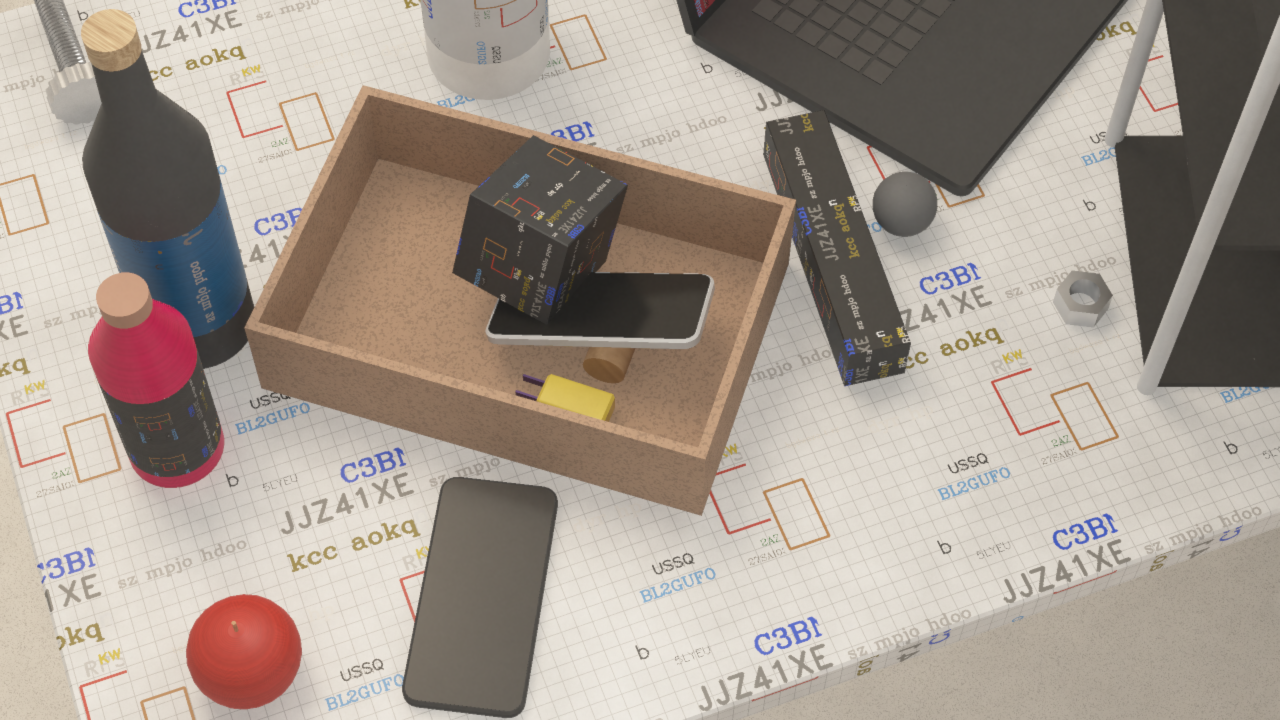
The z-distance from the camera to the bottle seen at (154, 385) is 132 cm.
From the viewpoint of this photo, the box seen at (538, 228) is 140 cm away.
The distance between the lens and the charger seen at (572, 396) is 144 cm.
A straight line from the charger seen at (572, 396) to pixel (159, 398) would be 26 cm long.
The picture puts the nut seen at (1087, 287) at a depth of 150 cm.
